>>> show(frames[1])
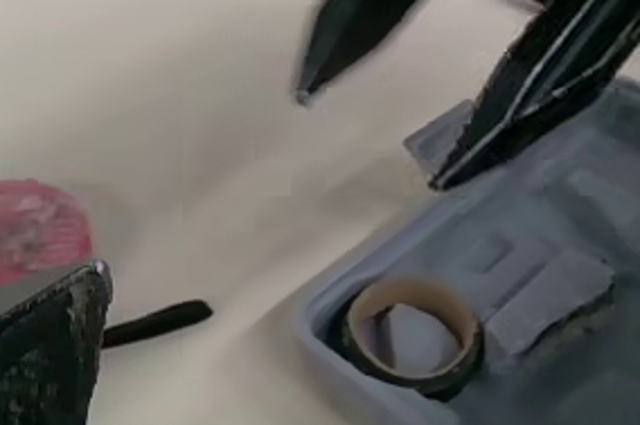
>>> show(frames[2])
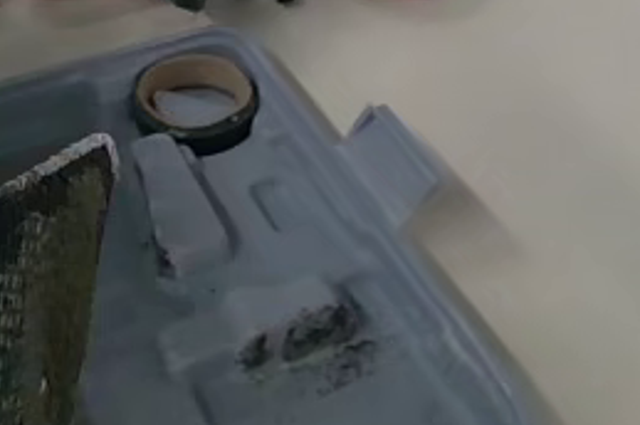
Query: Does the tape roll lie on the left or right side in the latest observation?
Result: Left.
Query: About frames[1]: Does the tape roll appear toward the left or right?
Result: Right.
